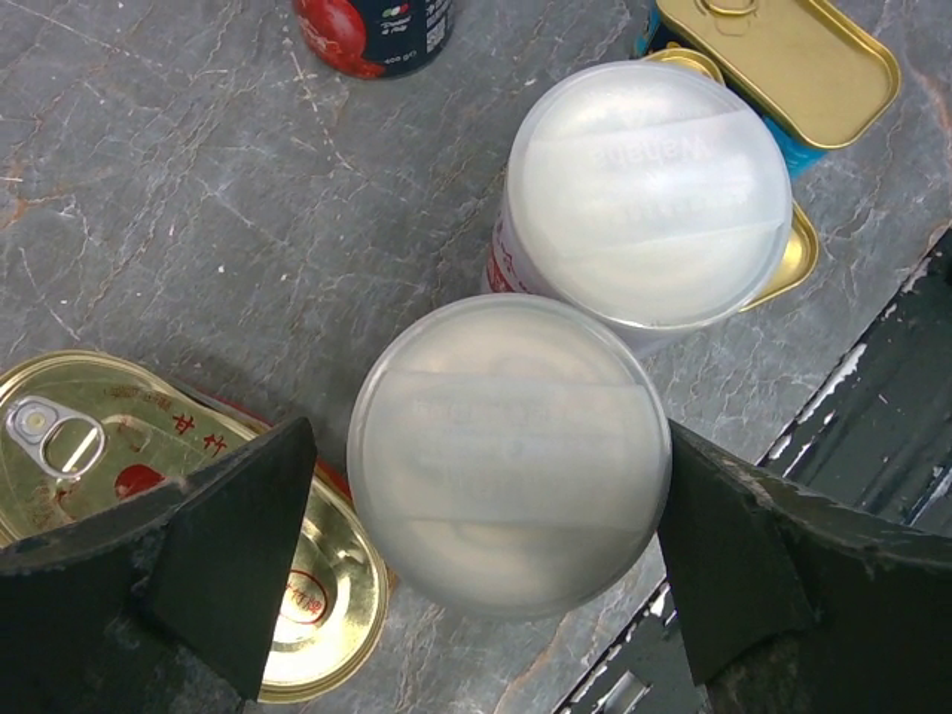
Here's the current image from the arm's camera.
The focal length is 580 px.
[request] Would the white-lidded can at (646,214) appear on the left or right if this photo were shown unmirrored?
[reply] right
[request] Starting above the white-lidded can at (646,214), does the gripper need to move left in the image to reach the tall can at (368,37)?
[reply] yes
[request] To line up the gripper with the tall can at (368,37), which way, left or right, should the tall can at (368,37) be moved in the camera's view?
[reply] right
[request] Would lifting the tin at (805,66) straight up in the picture leave it on the right side of the image?
[reply] yes
[request] To focus on the tall can at (368,37) instead of the white-lidded can at (646,214), should a photographer set the lens nearer or farther?
[reply] farther
[request] Dragging both straight at the camera, does the white-lidded can at (646,214) reach it before the tall can at (368,37)?
[reply] yes
